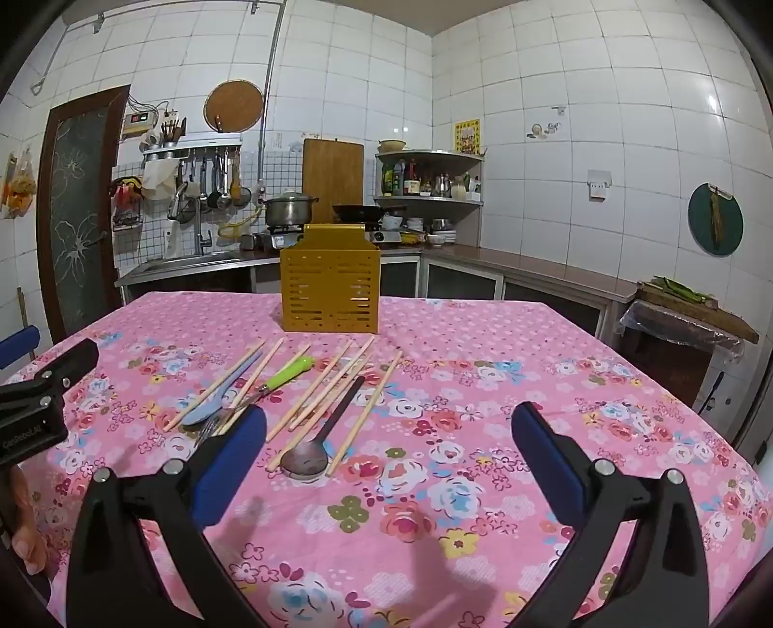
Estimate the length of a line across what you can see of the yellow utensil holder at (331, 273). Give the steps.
Physical size ~ 15.1 cm
Opposite edges: (281, 278), (379, 278)
Size in the image = 379 - 281 = 98 px
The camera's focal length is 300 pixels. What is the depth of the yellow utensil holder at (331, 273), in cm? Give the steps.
Depth = focal length * physical size / size in the image = 300 * 15.1 / 98 = 46.2 cm
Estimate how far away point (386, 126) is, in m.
1.869
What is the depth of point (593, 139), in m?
1.113
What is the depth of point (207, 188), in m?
1.327
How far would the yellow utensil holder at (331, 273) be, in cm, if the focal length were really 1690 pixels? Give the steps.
Depth = focal length * physical size / size in the image = 1690 * 15.1 / 98 = 260.4 cm
